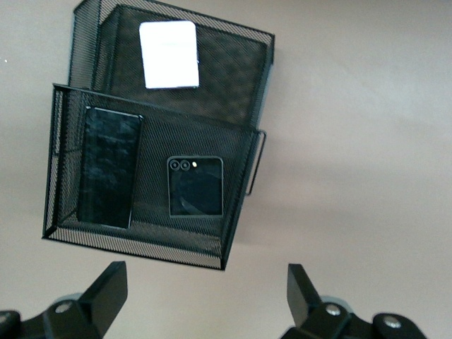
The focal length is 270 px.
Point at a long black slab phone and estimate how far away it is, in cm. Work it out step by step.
Position in the image: (107, 168)
Endpoints: (100, 224), (114, 112)
Size in pixels = sqrt((114 - 100)^2 + (224 - 112)^2) = 113 px
Real size: about 15.4 cm
Depth = focal length * real size / size in pixels = 270 * 15.4 / 113 = 36.8 cm
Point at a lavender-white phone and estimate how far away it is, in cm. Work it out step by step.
Position in the image: (169, 54)
Endpoints: (167, 21), (171, 87)
Size in pixels = sqrt((171 - 167)^2 + (87 - 21)^2) = 66 px
Real size: about 9.6 cm
Depth = focal length * real size / size in pixels = 270 * 9.6 / 66 = 39.3 cm
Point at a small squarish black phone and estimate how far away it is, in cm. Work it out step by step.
Position in the image: (195, 186)
Endpoints: (195, 157), (195, 215)
Size in pixels = 215 - 157 = 58 px
Real size: about 7.9 cm
Depth = focal length * real size / size in pixels = 270 * 7.9 / 58 = 36.8 cm
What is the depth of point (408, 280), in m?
0.574
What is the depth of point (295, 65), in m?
0.460
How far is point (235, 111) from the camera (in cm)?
47.2
